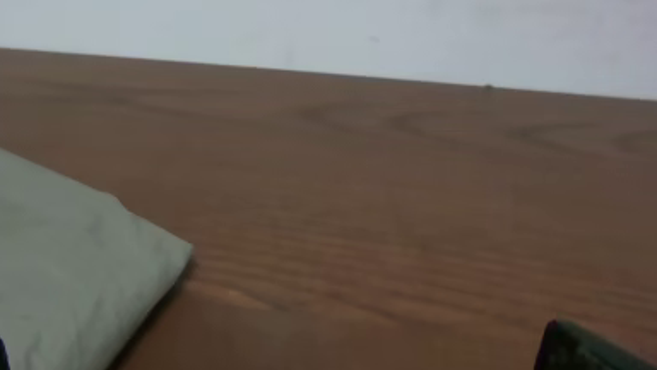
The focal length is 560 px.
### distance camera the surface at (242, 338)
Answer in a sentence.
The image puts the surface at (242, 338) at a depth of 30.3 centimeters.

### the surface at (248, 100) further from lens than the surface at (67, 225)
yes

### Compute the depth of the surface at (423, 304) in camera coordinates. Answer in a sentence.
In this image, the depth of the surface at (423, 304) is roughly 34.2 centimeters.

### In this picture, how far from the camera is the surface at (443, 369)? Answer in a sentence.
Measured from the camera, the surface at (443, 369) is 30.4 centimeters away.

